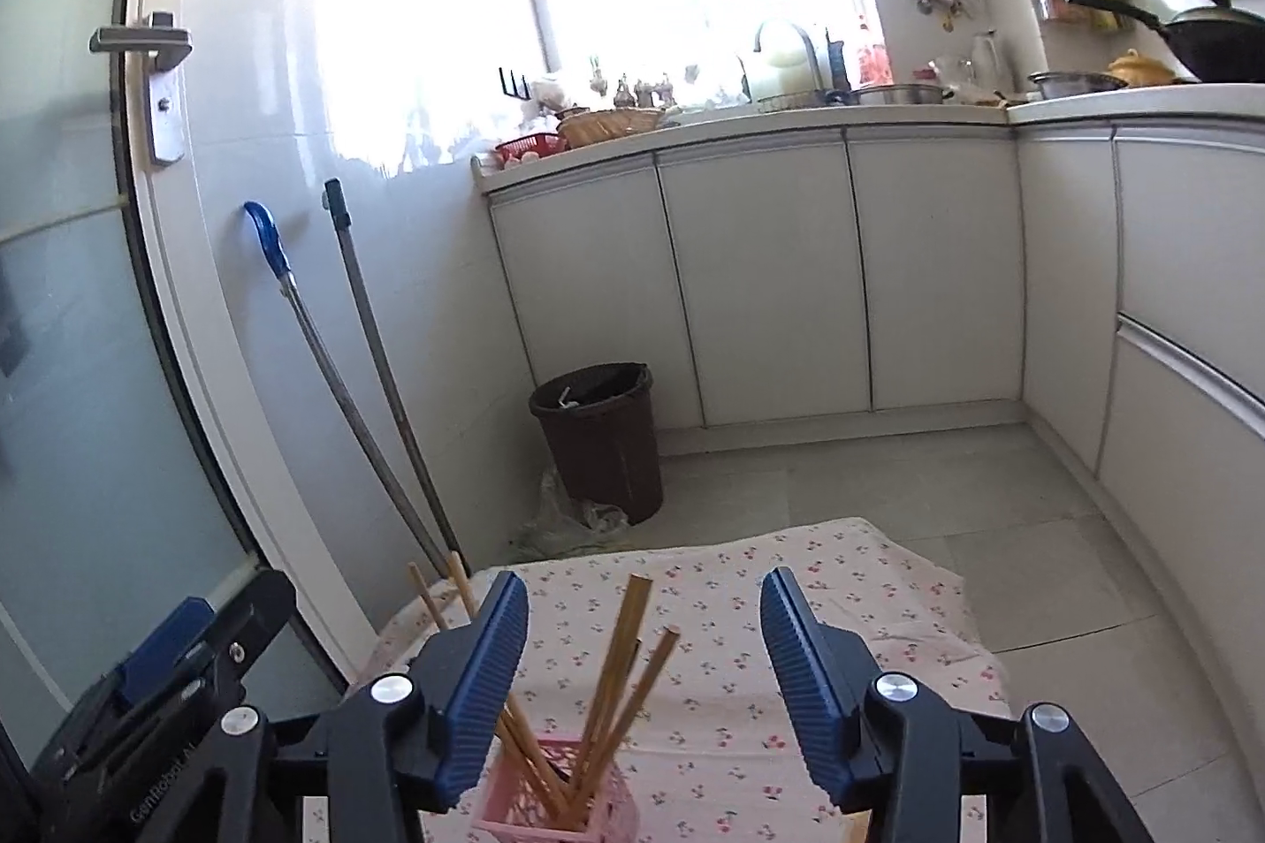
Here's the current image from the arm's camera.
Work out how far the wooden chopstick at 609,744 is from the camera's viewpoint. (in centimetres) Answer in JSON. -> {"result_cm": 26.2}
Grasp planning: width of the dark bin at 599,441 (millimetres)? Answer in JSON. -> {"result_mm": 217}
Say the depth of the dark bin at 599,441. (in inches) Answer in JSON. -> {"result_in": 41.1}
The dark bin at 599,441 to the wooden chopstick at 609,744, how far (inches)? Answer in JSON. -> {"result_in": 31.7}
